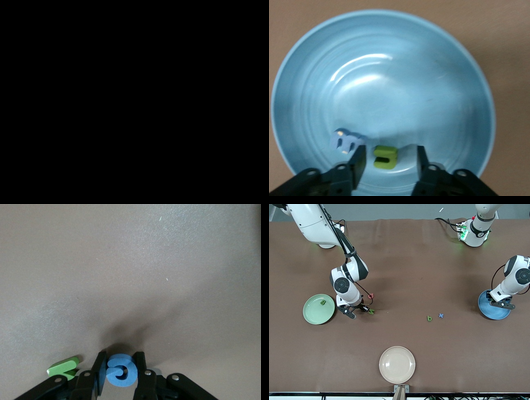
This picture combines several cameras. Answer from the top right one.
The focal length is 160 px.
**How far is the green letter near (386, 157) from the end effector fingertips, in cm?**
0.9 cm

